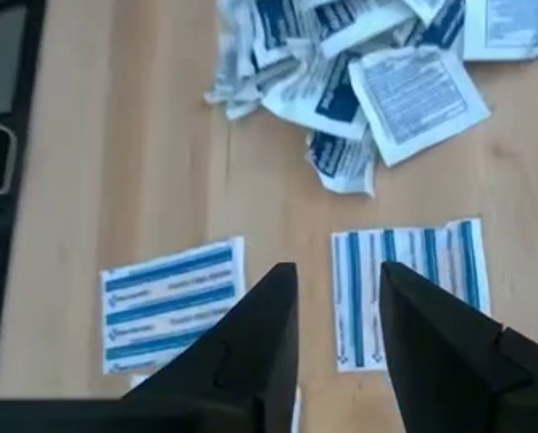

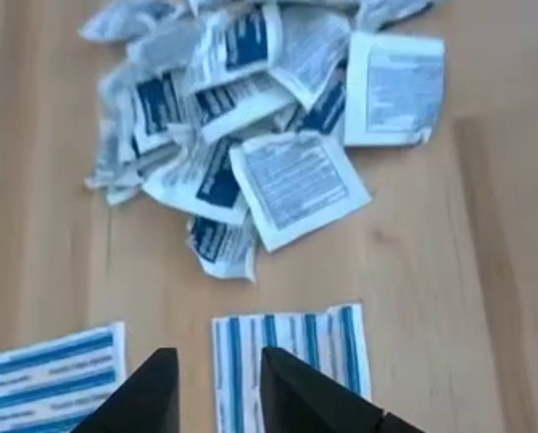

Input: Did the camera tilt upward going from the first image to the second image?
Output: yes
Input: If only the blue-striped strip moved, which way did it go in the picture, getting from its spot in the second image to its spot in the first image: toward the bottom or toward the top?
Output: toward the top
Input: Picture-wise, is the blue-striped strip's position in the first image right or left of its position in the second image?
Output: right
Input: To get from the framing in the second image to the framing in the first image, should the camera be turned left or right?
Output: left
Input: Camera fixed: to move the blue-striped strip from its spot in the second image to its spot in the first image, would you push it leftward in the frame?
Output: no
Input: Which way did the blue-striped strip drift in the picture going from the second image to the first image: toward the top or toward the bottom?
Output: toward the top
